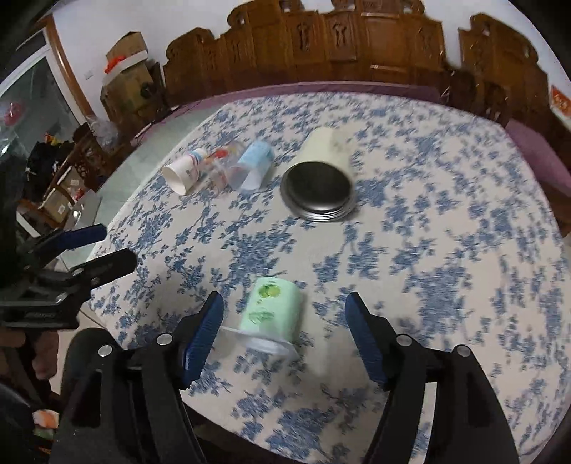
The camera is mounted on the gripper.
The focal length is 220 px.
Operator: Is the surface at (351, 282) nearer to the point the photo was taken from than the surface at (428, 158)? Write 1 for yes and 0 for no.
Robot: 1
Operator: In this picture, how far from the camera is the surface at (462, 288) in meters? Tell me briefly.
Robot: Around 0.186 meters.
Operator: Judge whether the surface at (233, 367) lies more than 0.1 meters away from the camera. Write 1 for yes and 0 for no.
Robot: 1
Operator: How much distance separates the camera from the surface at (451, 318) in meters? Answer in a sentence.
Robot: It's roughly 0.174 meters from the lens.
